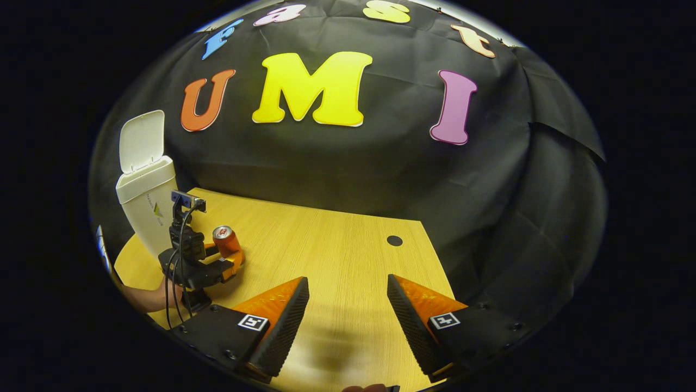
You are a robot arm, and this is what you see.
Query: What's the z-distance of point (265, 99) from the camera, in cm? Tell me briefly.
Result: Along the camera's viewing axis, point (265, 99) is 42.0 centimeters out.
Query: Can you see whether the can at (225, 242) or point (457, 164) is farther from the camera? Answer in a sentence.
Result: When the can at (225, 242) and point (457, 164) are compared by camera distance, the farther is point (457, 164).
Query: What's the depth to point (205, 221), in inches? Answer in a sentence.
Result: Relative to the camera, point (205, 221) sits at a depth of 19.1 inches.
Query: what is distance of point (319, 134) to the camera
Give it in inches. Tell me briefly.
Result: Point (319, 134) is at a depth of 19.2 inches.
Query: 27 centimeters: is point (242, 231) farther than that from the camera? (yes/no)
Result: yes
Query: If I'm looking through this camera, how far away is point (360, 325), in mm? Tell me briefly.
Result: The depth of point (360, 325) is 282 millimeters.
